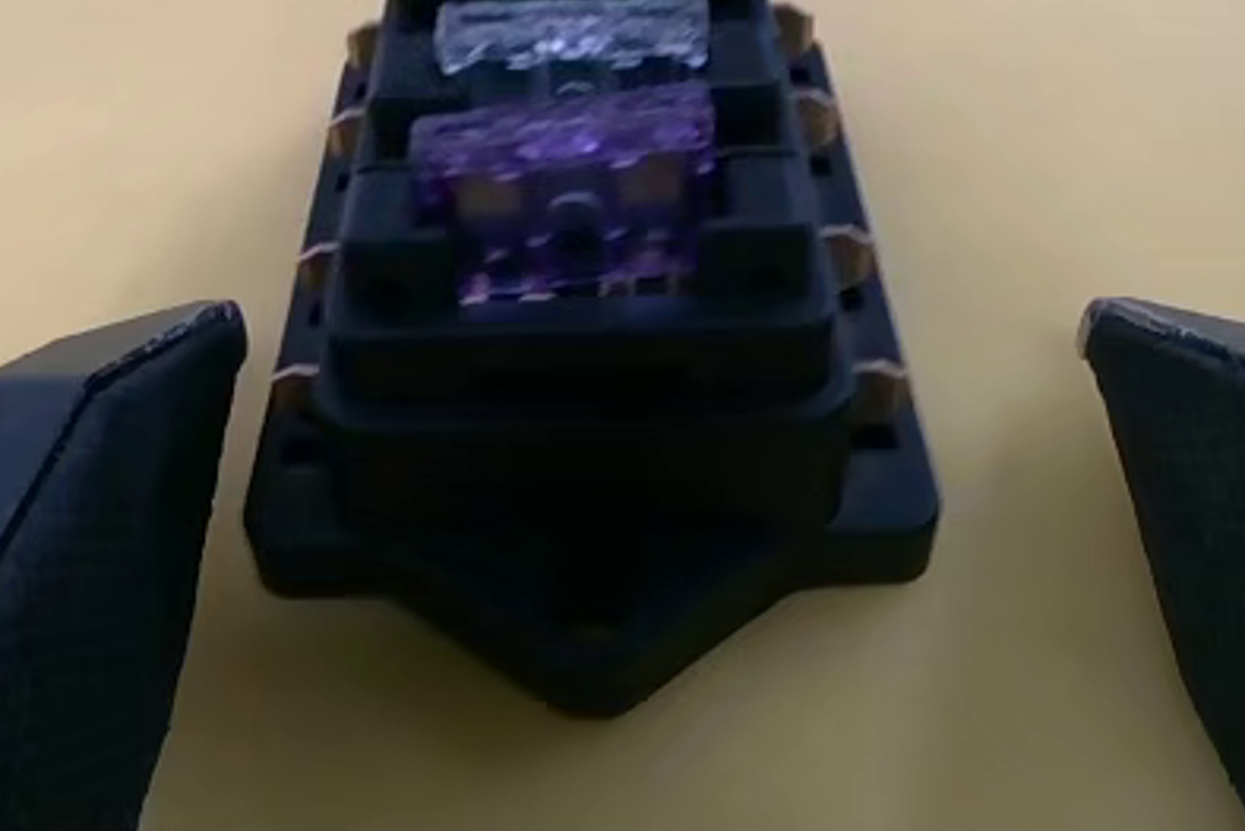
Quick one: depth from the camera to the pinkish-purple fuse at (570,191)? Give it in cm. roughly 8.7 centimetres
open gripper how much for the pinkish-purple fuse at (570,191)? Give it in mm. roughly 20 millimetres
